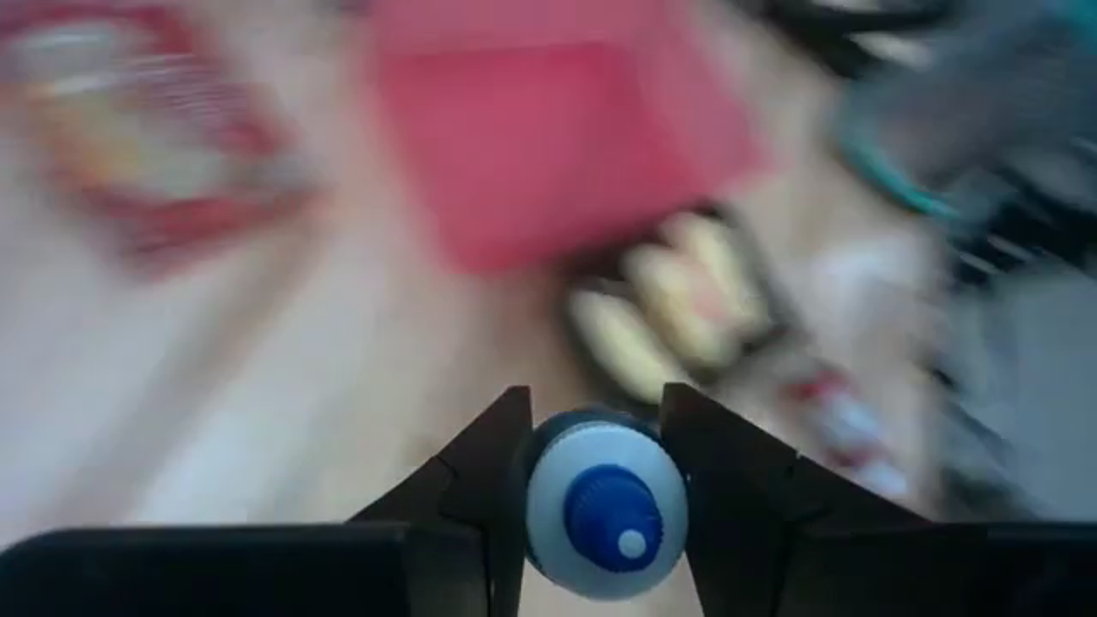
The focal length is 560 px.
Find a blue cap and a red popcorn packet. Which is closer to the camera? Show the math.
Blue cap: pixel (611, 511), depth ≈ 7.7 cm
Red popcorn packet: pixel (173, 160), depth ≈ 28.7 cm
Compare the depths: 7.7 < 28.7
Answer: blue cap
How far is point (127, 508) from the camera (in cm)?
24.4
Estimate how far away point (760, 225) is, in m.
0.49
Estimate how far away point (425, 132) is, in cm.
37.5
